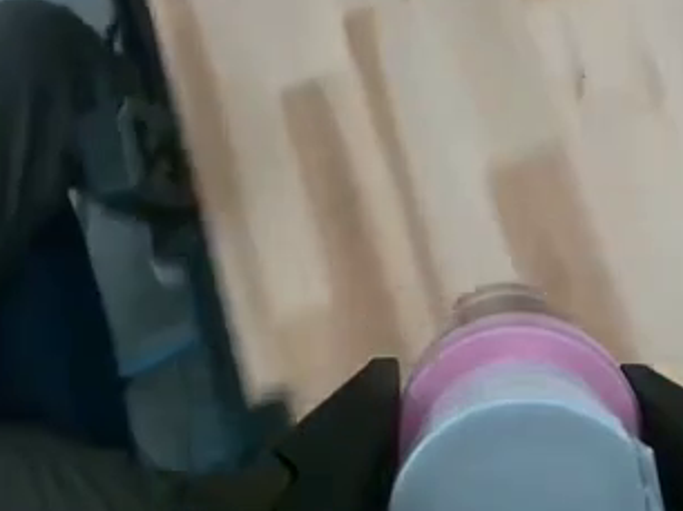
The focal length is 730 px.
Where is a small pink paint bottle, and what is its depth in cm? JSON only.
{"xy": [523, 465], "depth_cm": 7.6}
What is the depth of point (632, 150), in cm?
33.3
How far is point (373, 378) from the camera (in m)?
0.099
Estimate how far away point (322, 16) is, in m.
0.368
